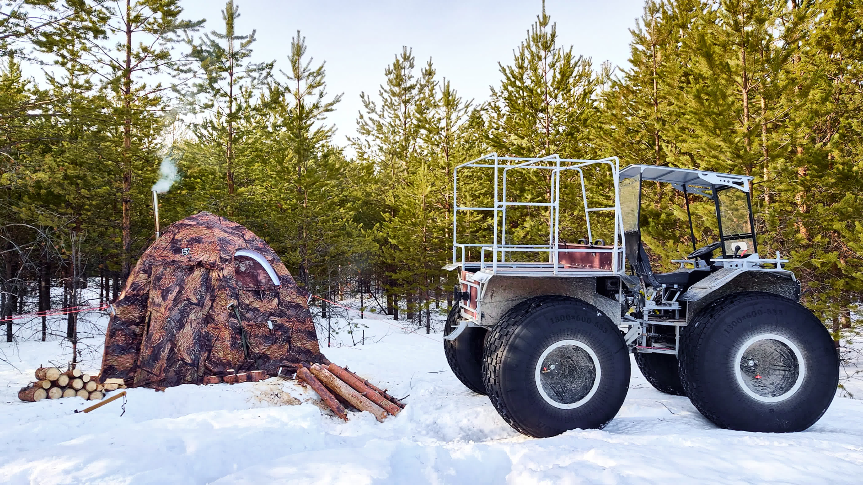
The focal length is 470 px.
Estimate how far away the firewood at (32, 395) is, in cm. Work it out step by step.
Edges: (17, 394), (47, 394)
True size ≈ 36.1 cm
Size in the image = 47 − 17 = 30 px
Distance from the camera = focal length × true size ÷ size in the image = 470 × 36.1 ÷ 30 = 565.6 cm
